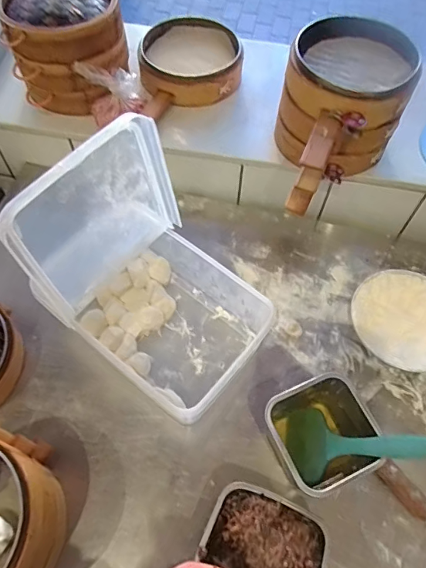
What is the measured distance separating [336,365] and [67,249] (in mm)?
420

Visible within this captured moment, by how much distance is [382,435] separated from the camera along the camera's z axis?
51.1cm

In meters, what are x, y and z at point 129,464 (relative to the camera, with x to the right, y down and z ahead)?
(-0.110, 0.237, 0.579)

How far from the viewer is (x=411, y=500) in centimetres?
55.2

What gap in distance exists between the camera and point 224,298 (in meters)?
0.660

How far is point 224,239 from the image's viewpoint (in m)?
0.758

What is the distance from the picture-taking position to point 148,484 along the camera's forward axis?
22.26 inches

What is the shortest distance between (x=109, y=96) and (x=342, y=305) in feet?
1.668

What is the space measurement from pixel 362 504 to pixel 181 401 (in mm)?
266

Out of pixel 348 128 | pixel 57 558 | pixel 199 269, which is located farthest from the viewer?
pixel 199 269

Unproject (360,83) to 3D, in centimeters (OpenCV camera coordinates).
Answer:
(20.6, -28.0, 61.4)

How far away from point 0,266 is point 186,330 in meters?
0.337

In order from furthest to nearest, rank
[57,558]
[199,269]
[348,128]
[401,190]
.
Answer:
[401,190]
[199,269]
[348,128]
[57,558]

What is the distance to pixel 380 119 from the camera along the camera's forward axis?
0.609m

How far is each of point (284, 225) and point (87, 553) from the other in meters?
0.566

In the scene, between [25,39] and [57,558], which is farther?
[25,39]

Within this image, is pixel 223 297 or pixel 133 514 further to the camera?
pixel 223 297

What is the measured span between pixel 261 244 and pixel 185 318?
0.625 feet

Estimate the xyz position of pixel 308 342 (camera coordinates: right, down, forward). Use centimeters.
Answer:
(14.5, 8.9, 66.9)

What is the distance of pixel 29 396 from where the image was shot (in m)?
0.617

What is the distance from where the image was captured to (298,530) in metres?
0.487

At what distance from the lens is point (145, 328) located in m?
0.655
